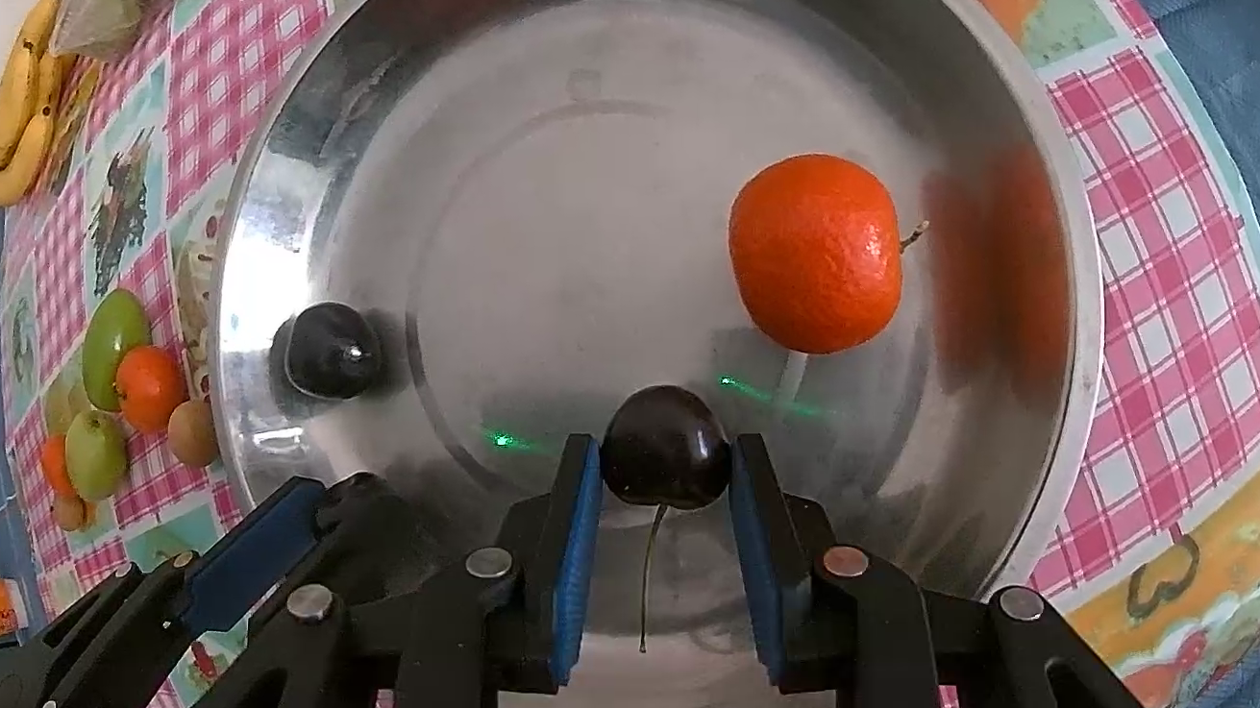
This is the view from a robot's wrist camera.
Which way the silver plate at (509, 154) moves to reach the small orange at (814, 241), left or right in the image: right.
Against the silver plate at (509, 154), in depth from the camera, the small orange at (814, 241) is closer.
